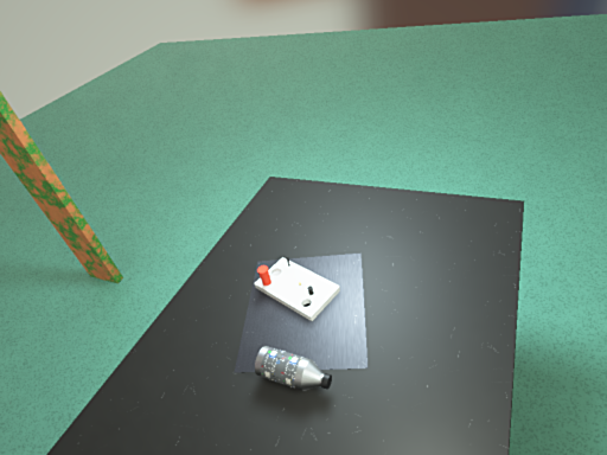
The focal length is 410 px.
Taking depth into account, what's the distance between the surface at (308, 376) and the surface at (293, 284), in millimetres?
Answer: 298 mm
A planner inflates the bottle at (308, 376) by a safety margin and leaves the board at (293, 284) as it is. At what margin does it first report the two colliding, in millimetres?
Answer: 121 mm
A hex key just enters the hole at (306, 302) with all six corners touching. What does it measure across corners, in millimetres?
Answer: 28 mm
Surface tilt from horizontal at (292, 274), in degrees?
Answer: 0 degrees
